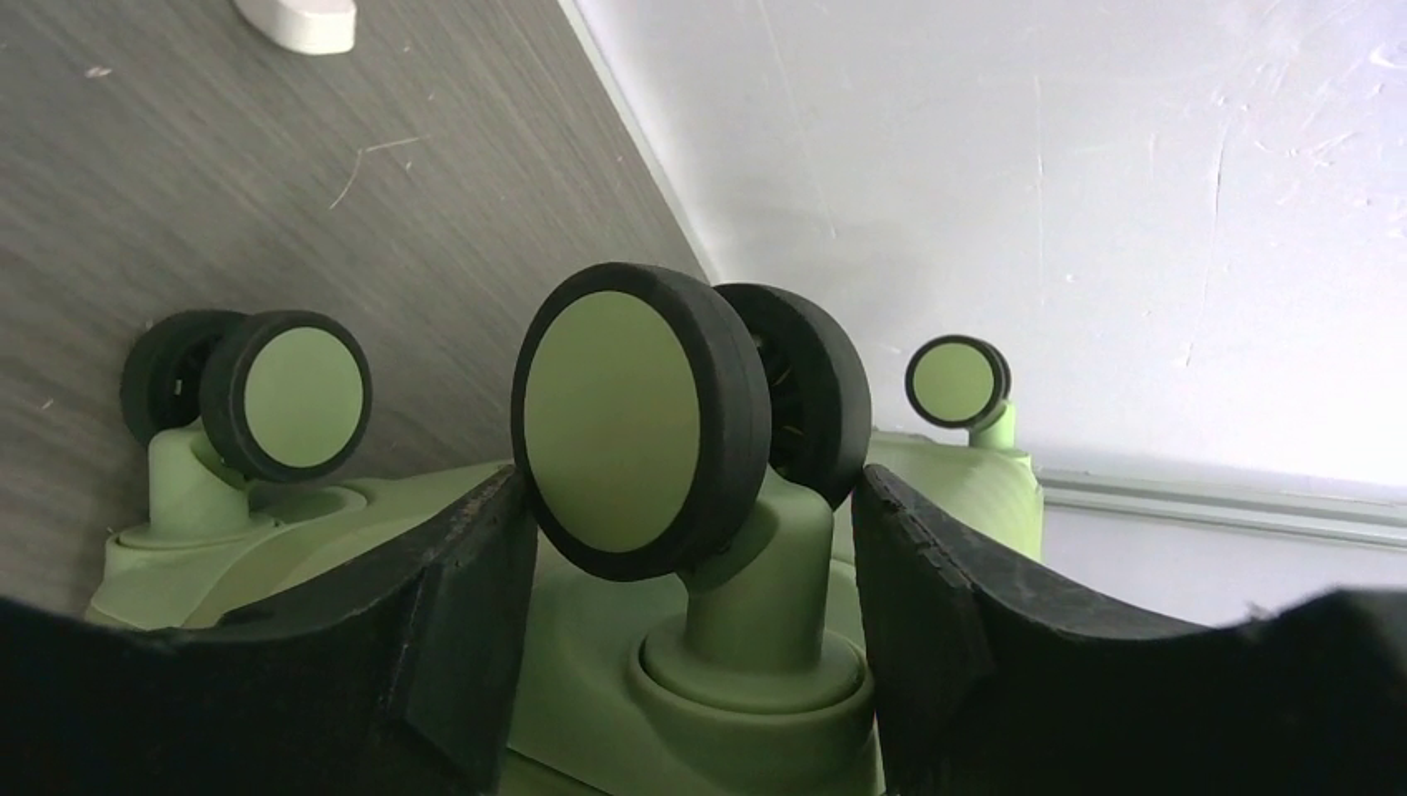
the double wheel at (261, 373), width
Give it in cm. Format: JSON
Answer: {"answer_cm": 4.6}
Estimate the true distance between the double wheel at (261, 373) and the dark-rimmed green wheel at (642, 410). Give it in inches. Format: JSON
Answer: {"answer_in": 5.8}
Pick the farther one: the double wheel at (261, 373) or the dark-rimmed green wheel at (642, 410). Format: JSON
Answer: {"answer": "double wheel"}
